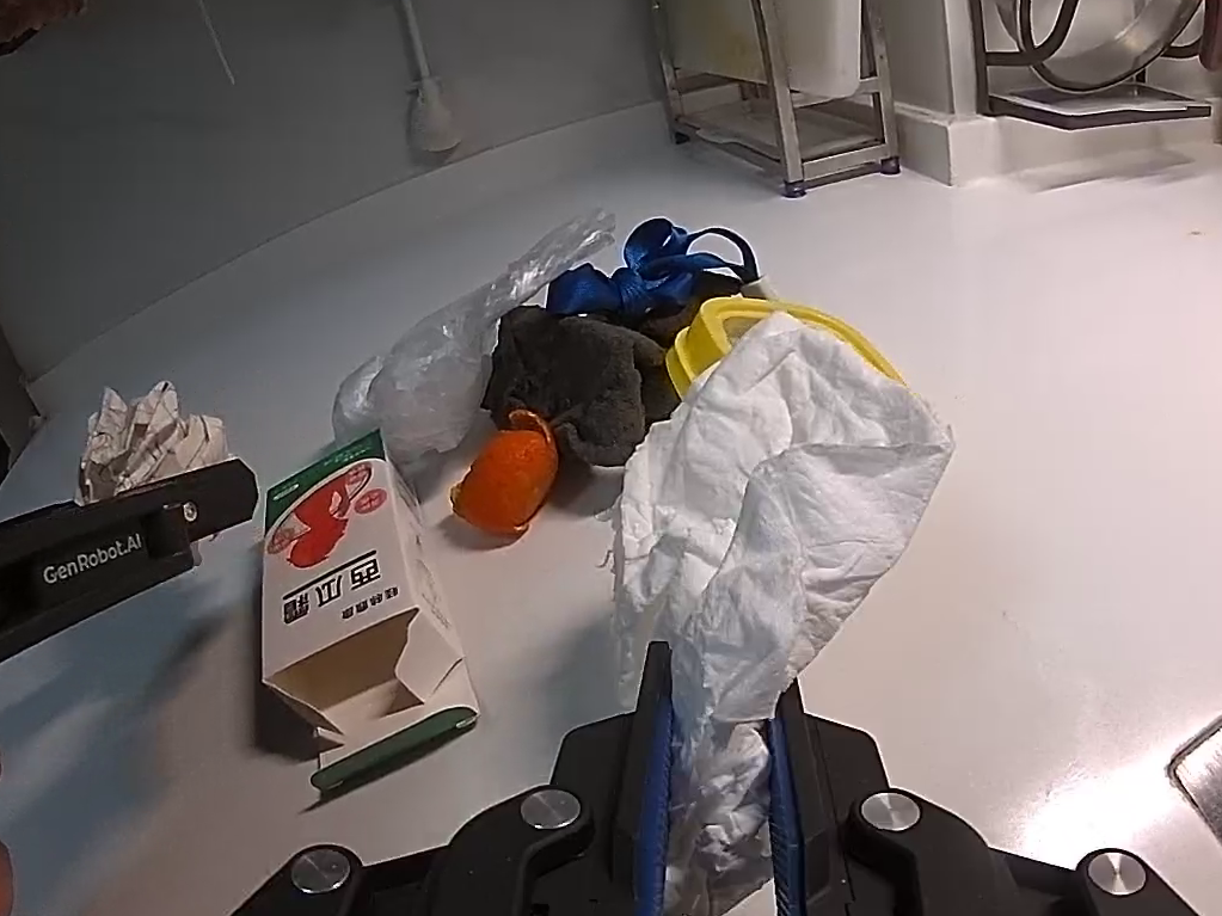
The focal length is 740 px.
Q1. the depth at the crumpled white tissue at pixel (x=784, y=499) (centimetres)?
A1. 11.6 cm

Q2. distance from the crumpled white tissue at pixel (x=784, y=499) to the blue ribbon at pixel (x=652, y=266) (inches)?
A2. 6.4 in

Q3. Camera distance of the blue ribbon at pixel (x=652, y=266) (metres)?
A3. 0.252 m

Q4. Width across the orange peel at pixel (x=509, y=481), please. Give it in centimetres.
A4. 2.6 cm

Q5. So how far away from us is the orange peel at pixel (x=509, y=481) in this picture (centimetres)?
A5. 21.9 cm

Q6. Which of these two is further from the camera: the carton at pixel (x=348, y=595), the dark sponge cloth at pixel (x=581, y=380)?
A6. the dark sponge cloth

